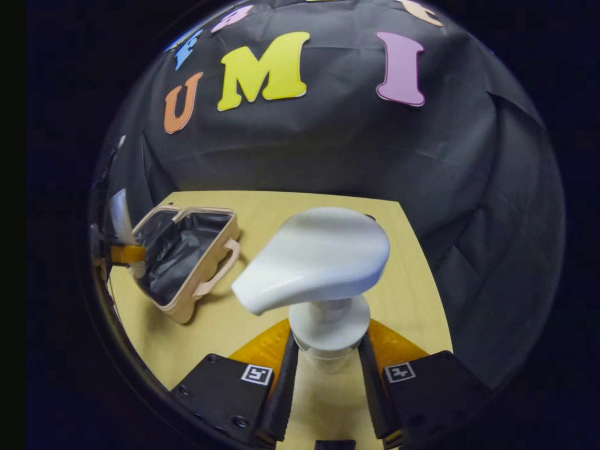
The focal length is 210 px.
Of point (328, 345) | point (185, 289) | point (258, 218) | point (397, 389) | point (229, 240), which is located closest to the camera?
point (397, 389)

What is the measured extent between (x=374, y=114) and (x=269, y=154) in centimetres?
38.1

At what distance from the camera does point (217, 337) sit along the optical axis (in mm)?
290

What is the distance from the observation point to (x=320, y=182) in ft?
2.347

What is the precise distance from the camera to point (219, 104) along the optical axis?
581 millimetres

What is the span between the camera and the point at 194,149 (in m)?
0.671

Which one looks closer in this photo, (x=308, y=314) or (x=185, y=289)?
(x=308, y=314)

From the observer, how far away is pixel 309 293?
0.060m

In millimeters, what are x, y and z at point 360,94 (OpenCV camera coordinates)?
(165, -466, 493)

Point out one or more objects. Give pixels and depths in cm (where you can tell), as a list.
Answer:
- tube [119,222]
- suitcase [189,262]: 39.2 cm
- white pump bottle [317,259]: 6.5 cm

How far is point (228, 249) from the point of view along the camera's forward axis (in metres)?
0.435

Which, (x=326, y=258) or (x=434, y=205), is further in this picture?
(x=434, y=205)

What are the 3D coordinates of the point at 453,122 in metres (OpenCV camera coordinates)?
(0.510, -0.431, 0.482)

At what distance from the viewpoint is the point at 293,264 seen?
0.064 m

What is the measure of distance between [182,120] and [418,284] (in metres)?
0.978

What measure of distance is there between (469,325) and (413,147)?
988mm

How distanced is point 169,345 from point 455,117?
3.509 feet

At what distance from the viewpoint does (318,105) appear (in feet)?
1.777
